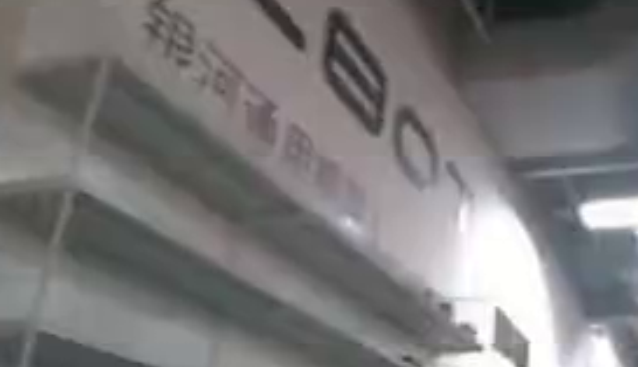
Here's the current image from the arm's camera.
Prompt: Let me know the depth of pixel 456,241. In feet, please.
Response: 15.8 feet

Prompt: which one closer to camera, pixel 515,92 or pixel 199,26?
Response: Pixel 199,26

Prompt: Give the depth of pixel 80,36 relative to the camera. In feet, please.
Response: 6.9 feet

